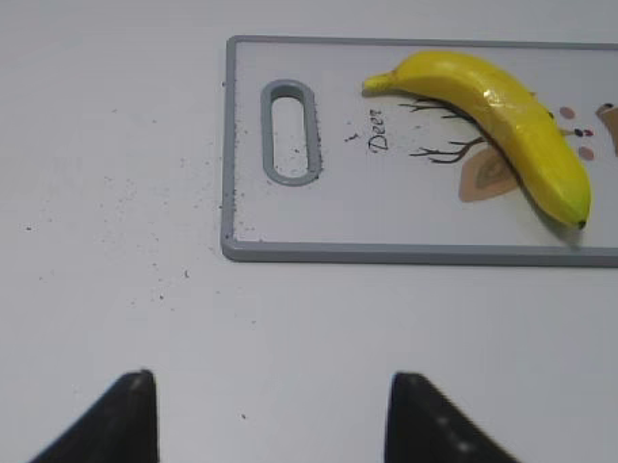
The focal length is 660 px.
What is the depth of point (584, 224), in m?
0.406
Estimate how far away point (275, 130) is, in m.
0.491
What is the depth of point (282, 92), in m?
0.516
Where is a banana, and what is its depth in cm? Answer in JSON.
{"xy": [465, 81], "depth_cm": 47.8}
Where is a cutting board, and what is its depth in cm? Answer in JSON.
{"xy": [389, 178], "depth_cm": 45.7}
